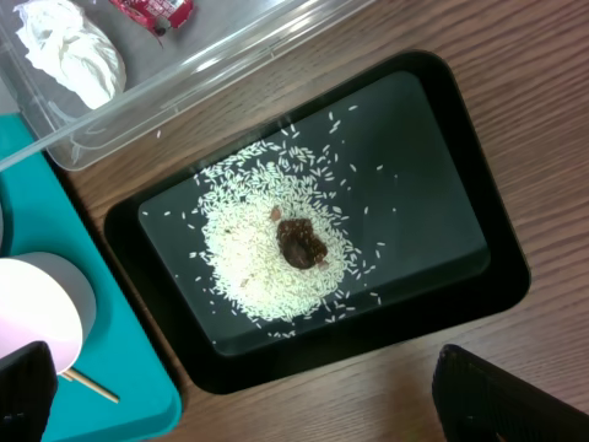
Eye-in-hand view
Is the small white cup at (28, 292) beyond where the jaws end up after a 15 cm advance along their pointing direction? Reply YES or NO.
YES
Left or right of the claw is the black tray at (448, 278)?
Right, I think.
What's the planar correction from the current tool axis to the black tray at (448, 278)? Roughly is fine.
In the end effector's frame, pointing the fingers straight at the black tray at (448, 278) calls for a shift of 16 cm right and 10 cm down.
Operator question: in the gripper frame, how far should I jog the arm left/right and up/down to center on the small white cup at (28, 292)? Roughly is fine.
The gripper should go 21 cm left and 15 cm down.
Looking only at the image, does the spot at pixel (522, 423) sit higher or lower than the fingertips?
In the image, the spot at pixel (522, 423) appears lower than the fingertips.
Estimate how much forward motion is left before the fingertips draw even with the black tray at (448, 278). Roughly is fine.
19 cm ahead.
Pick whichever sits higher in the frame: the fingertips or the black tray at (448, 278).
The black tray at (448, 278) is higher in the frame.
